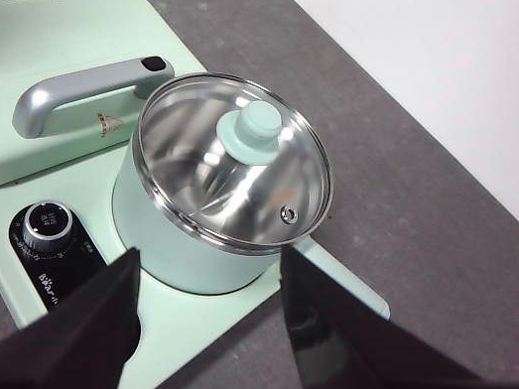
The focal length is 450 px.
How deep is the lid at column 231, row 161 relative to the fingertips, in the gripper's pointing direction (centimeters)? 19.7 cm
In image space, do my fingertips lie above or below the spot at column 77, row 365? above
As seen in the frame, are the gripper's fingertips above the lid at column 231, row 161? no
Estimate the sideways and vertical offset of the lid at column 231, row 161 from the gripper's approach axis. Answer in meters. right by 0.016 m and down by 0.050 m
